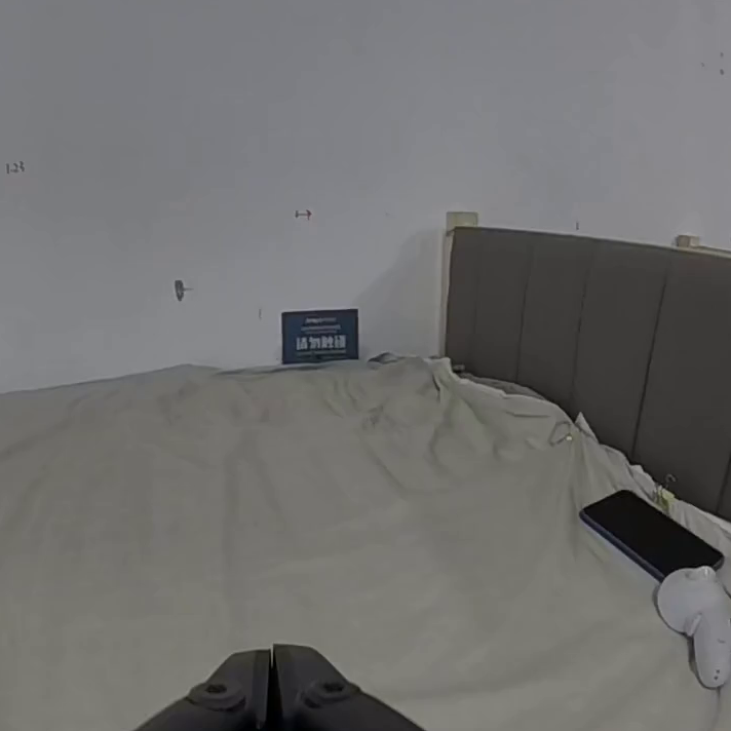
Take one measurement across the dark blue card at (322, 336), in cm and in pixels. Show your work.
True size ≈ 17.2 cm
Endpoints: (283, 338), (357, 335)
Size in pixels = √((357 - 283)² + (338 - 335)²) = 74 px
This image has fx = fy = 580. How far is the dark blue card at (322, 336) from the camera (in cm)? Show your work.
Distance = focal length × true size / size in pixels = 580 × 17.2 / 74 = 134.8 cm
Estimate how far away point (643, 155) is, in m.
1.333
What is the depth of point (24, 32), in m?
0.978
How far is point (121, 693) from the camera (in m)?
0.389
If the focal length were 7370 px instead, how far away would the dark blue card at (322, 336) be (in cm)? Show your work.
Distance = focal length × true size / size in pixels = 7370 × 17.2 / 74 = 1713.0 cm
